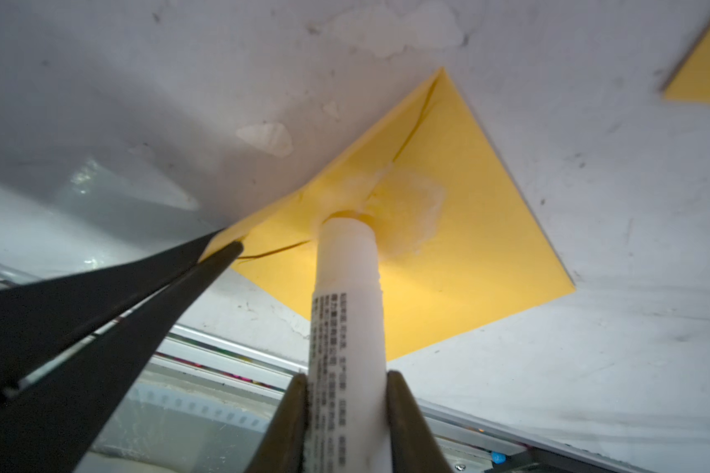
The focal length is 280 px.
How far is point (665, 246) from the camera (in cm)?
10.4
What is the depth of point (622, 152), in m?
0.084
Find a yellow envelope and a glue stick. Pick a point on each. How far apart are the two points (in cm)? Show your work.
Yellow envelope: pixel (469, 263), depth ~ 11.4 cm
Glue stick: pixel (347, 435), depth ~ 7.0 cm
Gap in the image plane ~ 6.2 cm
Depth gap = 11.4 - 7.0 = 4.4 cm
Straight-line distance = sqrt(gap in the image plane**2 + depth gap**2) = sqrt(6.2**2 + 4.4**2) = 7.6 cm
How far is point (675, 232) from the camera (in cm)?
10.0
